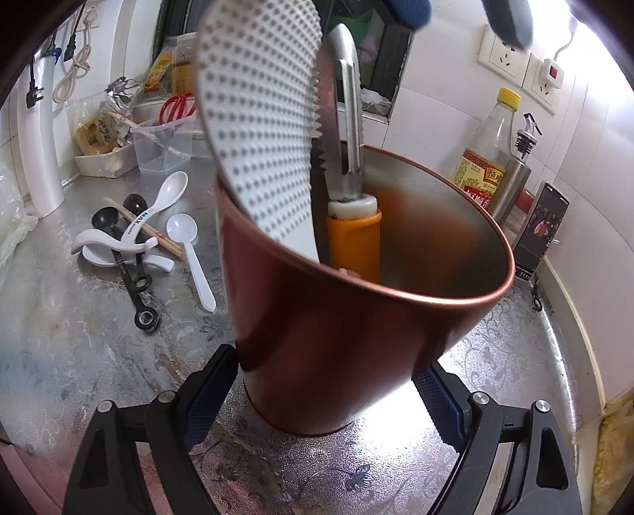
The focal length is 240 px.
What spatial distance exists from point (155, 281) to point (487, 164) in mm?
391

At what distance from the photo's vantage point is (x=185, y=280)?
198mm

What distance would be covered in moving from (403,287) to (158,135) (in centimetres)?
41.4

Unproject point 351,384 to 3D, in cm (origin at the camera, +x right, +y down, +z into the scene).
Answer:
(0.8, 3.0, 6.6)

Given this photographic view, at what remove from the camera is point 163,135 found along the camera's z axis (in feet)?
0.92

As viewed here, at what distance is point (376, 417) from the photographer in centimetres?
15.0

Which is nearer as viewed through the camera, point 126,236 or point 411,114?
point 126,236

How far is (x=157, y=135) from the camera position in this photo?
0.28 meters

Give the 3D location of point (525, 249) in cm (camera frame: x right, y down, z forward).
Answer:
(31.8, -4.7, 28.5)

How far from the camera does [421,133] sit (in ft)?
1.04

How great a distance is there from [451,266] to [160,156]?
44.0 centimetres

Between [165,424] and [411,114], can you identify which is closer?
[165,424]

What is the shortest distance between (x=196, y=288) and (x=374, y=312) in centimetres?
18.6

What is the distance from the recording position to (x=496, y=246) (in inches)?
3.00

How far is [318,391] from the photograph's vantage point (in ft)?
0.24

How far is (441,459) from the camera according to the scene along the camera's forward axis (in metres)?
0.13

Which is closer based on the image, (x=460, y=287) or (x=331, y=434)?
(x=460, y=287)

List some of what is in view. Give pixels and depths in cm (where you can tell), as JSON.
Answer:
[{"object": "orange handle", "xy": [352, 237]}, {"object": "white dotted rice paddle", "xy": [258, 118]}, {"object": "clear container", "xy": [162, 146]}, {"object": "copper-coloured cup", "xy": [356, 337], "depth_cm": 4.9}, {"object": "patterned metal counter", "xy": [495, 356], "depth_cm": 20.2}]
